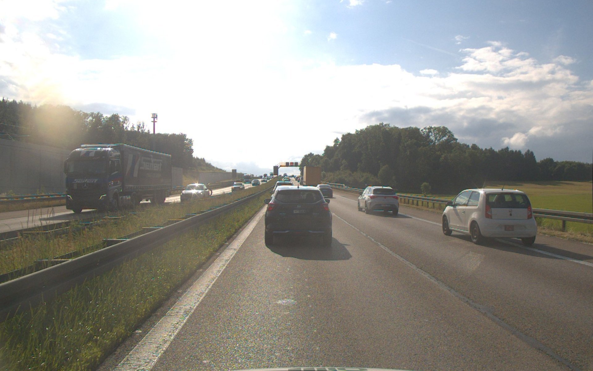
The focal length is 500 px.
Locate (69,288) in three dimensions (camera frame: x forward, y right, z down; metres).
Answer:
(4.91, -2.29, 1.00)

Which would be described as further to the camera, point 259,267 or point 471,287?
point 259,267

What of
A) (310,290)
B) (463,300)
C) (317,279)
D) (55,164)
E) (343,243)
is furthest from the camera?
(55,164)

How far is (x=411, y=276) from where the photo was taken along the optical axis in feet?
27.7

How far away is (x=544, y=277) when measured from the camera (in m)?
8.55

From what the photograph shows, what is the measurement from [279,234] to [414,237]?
4.76 m

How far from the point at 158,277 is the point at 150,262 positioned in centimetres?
104

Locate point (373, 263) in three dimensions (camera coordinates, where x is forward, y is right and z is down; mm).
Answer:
(9847, 1422, 1527)

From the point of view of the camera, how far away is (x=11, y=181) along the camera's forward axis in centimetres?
4527

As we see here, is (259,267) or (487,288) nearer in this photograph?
(487,288)

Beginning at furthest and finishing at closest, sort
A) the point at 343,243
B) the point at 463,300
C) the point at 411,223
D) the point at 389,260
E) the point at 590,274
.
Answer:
1. the point at 411,223
2. the point at 343,243
3. the point at 389,260
4. the point at 590,274
5. the point at 463,300

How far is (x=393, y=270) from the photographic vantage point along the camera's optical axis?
903 centimetres

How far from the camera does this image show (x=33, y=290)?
4.30 metres

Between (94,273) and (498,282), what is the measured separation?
6051 millimetres

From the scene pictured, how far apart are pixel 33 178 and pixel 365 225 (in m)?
41.8

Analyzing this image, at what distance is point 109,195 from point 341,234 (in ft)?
63.8

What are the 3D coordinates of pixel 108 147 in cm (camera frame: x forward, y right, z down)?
(3161, -1221, -209)

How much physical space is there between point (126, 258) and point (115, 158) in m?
25.5

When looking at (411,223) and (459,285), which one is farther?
(411,223)

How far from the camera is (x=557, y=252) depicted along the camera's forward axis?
39.7 feet

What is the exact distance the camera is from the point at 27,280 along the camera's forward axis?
4.69 metres

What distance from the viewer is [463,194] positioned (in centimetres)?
1502

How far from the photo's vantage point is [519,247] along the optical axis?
508 inches
